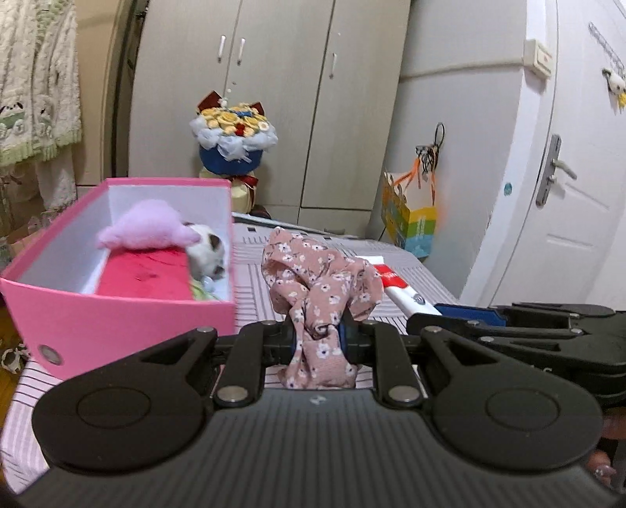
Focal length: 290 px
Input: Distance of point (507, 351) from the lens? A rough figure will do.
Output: The camera sees point (507, 351) at a depth of 10cm.
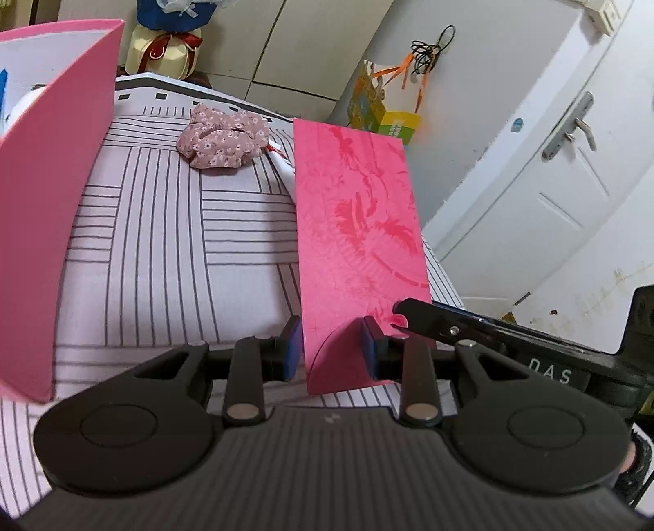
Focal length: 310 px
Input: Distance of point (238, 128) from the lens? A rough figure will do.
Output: The camera sees point (238, 128) at a depth of 25cm.
